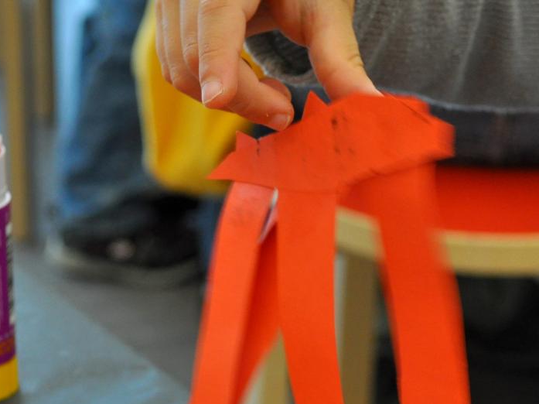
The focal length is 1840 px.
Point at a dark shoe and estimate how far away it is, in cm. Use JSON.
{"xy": [131, 244], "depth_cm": 210.2}
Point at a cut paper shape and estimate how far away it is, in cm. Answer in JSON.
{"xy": [301, 311], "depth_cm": 77.2}
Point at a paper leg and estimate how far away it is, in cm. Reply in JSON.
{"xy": [311, 396], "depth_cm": 77.4}
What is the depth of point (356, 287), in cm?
154.3
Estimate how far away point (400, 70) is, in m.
0.868
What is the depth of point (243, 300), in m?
0.801
